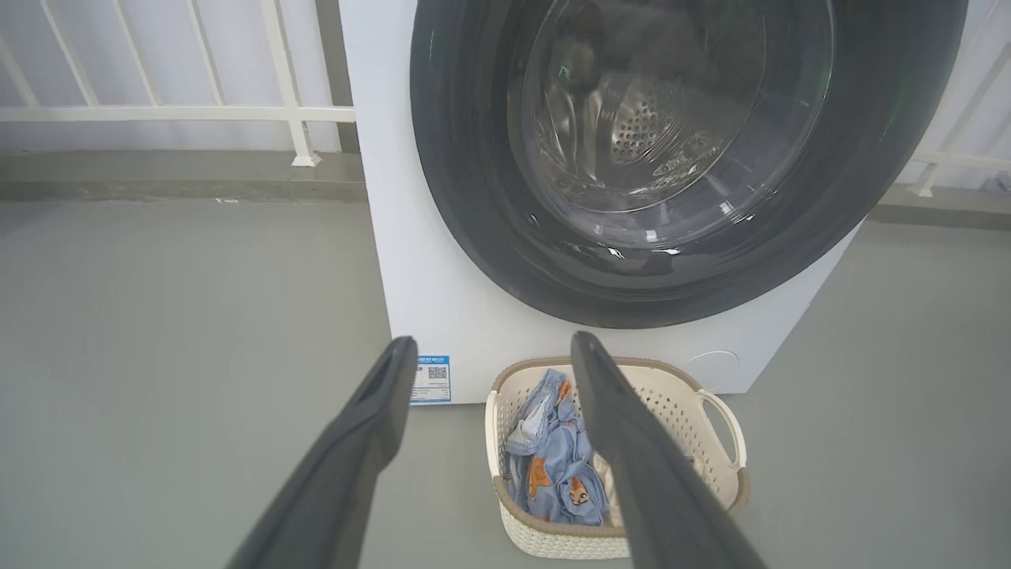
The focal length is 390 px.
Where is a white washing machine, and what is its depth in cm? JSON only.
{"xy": [637, 152], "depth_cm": 44.8}
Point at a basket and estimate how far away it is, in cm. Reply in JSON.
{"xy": [665, 386], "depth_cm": 53.4}
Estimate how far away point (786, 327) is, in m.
0.559
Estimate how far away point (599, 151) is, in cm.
43.9
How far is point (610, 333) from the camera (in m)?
0.528
